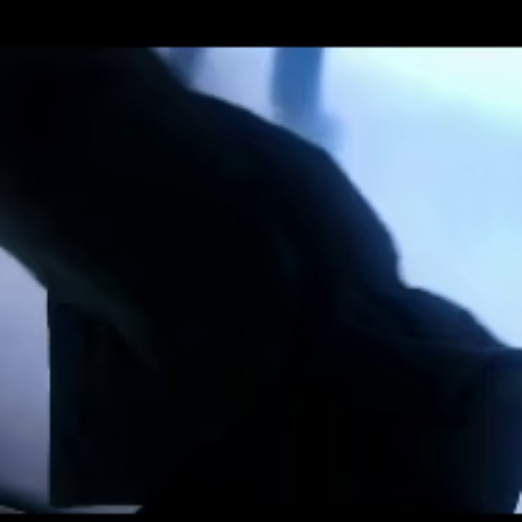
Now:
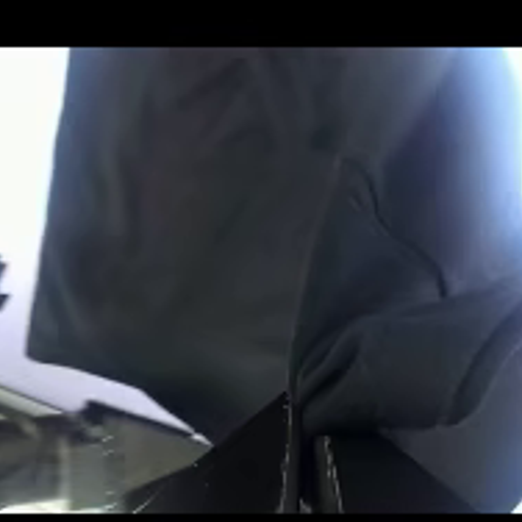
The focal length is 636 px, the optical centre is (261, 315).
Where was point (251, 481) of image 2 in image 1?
on the gripper
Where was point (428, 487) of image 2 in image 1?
on the gripper
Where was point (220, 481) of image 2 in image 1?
on the gripper
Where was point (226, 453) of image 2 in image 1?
on the gripper
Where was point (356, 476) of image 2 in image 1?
on the gripper
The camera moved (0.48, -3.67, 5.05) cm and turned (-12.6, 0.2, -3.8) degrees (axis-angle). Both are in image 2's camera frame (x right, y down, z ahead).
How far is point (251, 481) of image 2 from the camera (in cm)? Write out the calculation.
Same point in image 1: it moves with the camera, so can't triangulate
Estimated depth ≈ 11.0 cm
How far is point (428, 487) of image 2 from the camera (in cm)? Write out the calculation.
Same point in image 1: it moves with the camera, so can't triangulate
Estimated depth ≈ 10.8 cm
